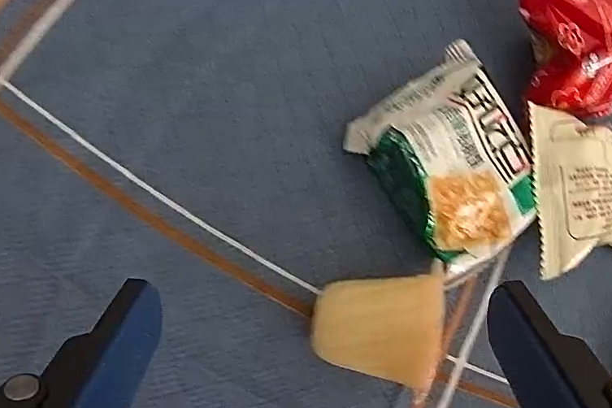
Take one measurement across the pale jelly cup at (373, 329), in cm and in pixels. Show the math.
Real span ≈ 4.0 cm
Edge pixels: (310, 329), (444, 329)
Apparent span = 444 − 310 = 134 px
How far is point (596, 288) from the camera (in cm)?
20.2
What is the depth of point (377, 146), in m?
0.17
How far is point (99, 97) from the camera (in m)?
0.16
